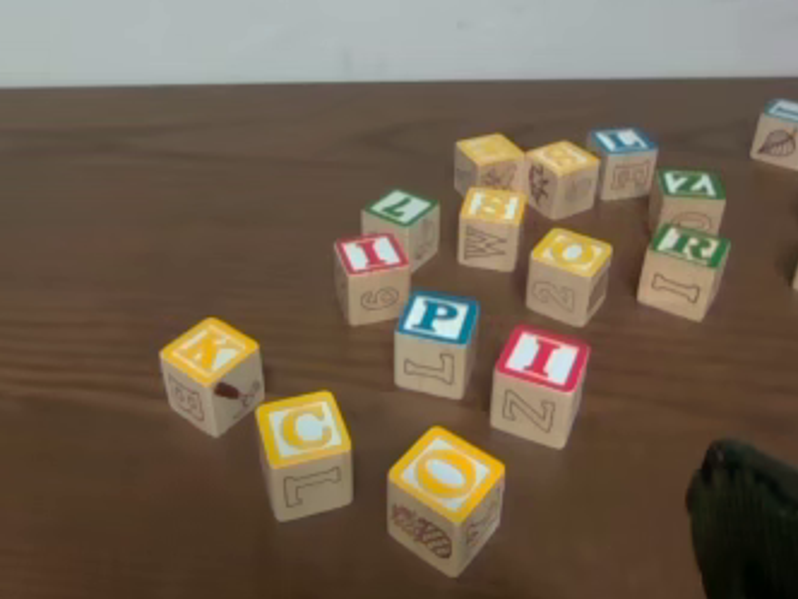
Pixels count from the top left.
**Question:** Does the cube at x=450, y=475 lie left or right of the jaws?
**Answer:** right

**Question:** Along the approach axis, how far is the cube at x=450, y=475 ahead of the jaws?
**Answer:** about 12.2 centimetres

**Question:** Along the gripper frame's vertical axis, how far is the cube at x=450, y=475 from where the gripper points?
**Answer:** 11.9 centimetres down

